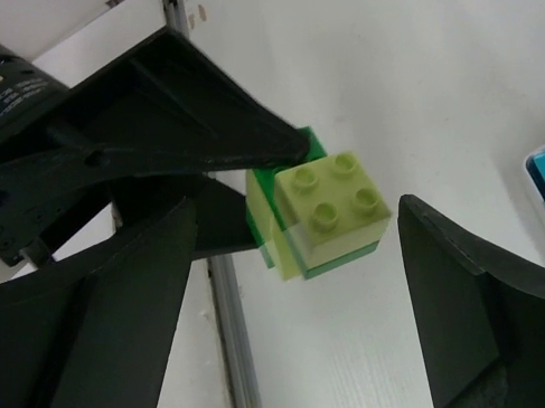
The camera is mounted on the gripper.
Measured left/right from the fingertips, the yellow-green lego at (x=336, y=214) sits 1.3 cm right.
